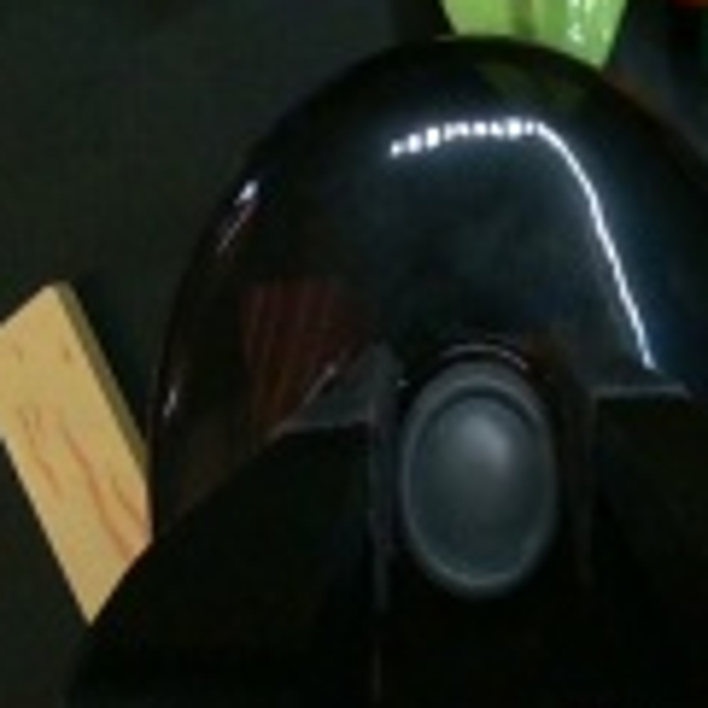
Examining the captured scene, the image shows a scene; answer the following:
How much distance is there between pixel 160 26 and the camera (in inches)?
9.41

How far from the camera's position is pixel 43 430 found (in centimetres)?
23.3

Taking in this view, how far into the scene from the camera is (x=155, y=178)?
0.241 m

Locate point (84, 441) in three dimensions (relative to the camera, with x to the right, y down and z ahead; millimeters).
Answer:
(-65, 16, 232)

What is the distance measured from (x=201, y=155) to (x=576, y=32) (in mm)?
99

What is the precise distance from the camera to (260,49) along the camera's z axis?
0.236 meters

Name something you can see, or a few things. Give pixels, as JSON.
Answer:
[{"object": "black pot lid", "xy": [459, 318]}]

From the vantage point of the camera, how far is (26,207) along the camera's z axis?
244 mm

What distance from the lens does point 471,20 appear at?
0.197 metres

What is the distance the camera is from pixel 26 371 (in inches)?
9.18

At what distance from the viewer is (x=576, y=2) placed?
19.2 centimetres

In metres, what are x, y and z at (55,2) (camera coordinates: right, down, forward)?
(-0.077, -0.069, 0.242)
